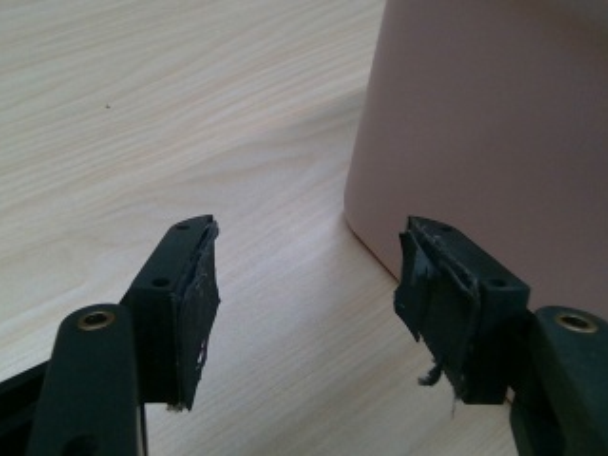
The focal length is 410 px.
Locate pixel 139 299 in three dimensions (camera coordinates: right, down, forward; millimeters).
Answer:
(-29, 13, 71)

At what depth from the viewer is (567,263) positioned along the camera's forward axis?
0.11 m

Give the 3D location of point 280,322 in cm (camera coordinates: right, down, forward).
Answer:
(-1.0, 3.9, 16.9)

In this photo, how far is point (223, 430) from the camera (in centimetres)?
14.4

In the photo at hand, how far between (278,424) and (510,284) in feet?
0.34

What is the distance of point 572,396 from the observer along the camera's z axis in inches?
2.25

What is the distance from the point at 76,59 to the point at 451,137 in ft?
0.82

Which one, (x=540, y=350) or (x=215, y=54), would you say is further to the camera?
(x=215, y=54)

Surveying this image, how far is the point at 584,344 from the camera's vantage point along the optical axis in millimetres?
65

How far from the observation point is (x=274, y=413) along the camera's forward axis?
149mm

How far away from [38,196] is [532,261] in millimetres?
211

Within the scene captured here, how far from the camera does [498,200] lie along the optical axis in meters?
0.12

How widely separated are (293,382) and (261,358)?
1.6cm

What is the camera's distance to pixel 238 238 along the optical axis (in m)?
0.19

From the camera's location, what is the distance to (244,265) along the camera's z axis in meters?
0.18

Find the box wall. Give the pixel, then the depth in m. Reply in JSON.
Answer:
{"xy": [529, 143], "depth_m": 0.103}

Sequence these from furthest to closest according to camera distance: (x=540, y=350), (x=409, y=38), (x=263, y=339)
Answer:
(x=263, y=339), (x=409, y=38), (x=540, y=350)
